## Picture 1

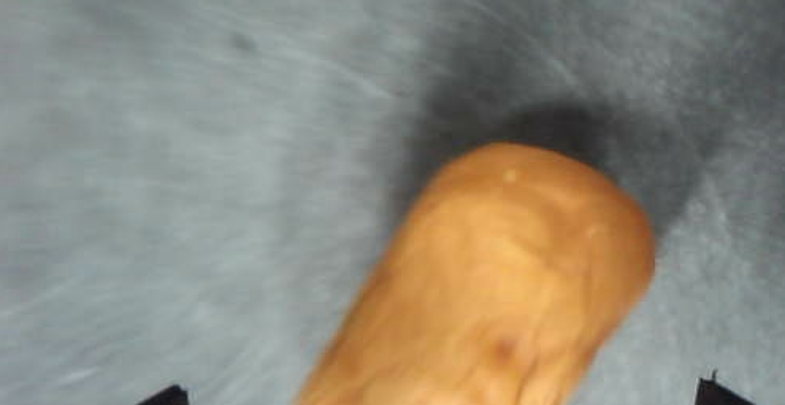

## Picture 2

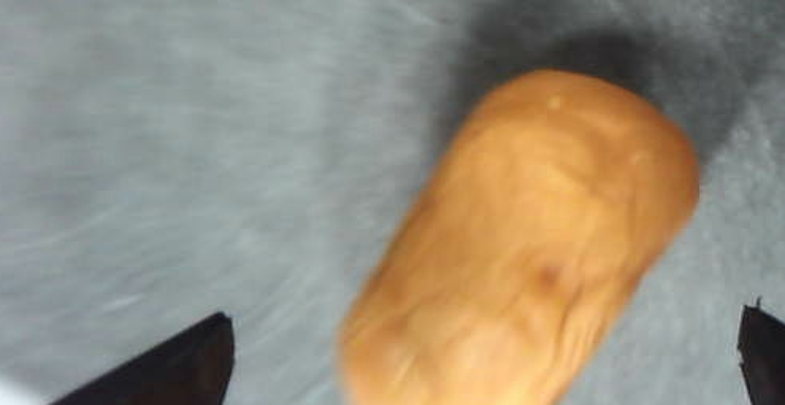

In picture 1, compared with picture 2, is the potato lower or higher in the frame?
Lower
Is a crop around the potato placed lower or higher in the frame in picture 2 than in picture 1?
Higher
